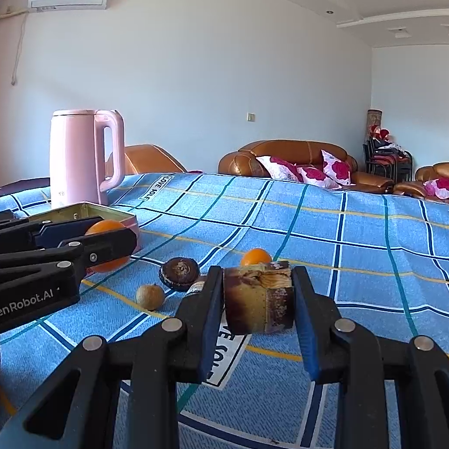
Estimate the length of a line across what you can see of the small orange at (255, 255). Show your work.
Real span: about 3.1 cm
Edges: (241, 258), (269, 254)
Apparent span = sqrt((269 - 241)^2 + (258 - 254)^2) = 28 px
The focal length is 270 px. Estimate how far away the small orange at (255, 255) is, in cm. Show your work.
Distance = focal length * real span / apparent span = 270 * 3.1 / 28 = 29.9 cm
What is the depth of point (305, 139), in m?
3.459
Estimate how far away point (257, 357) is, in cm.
17.4
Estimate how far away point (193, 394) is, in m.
0.136
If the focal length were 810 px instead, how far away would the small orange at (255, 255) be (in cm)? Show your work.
Distance = focal length * real span / apparent span = 810 * 3.1 / 28 = 89.7 cm
